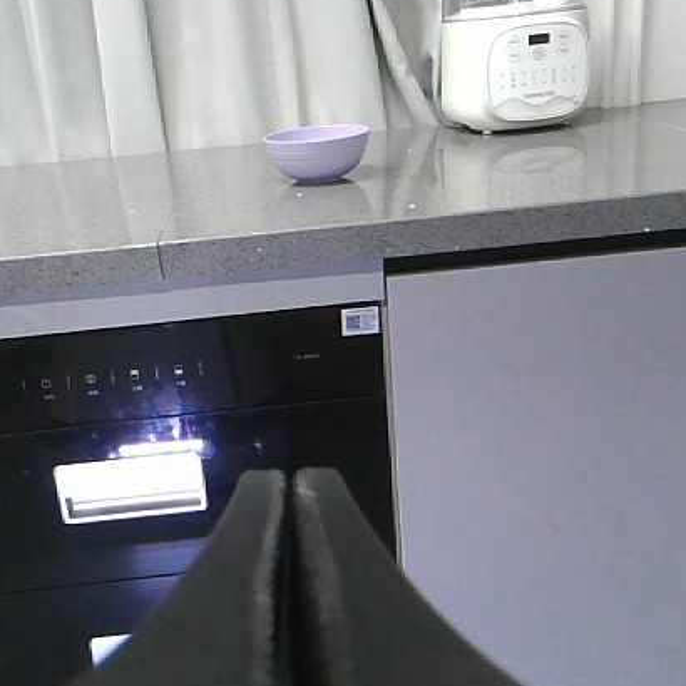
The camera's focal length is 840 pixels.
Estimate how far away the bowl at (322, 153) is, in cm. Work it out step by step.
Real size ≈ 11.3 cm
Edge pixels: (271, 157), (363, 150)
Size in the image = √((363 − 271)² + (157 − 150)²) = 92 px
Distance = focal length × real size ÷ size in the image = 840 × 11.3 ÷ 92 = 103.2 cm
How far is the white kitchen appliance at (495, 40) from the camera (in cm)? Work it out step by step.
Real size ≈ 21.7 cm
Edge pixels: (442, 40), (588, 40)
Size in the image = 588 − 442 = 146 px
Distance = focal length × real size ÷ size in the image = 840 × 21.7 ÷ 146 = 124.8 cm
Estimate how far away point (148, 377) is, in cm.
91.0
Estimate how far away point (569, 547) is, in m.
1.004
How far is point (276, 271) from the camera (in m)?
0.868
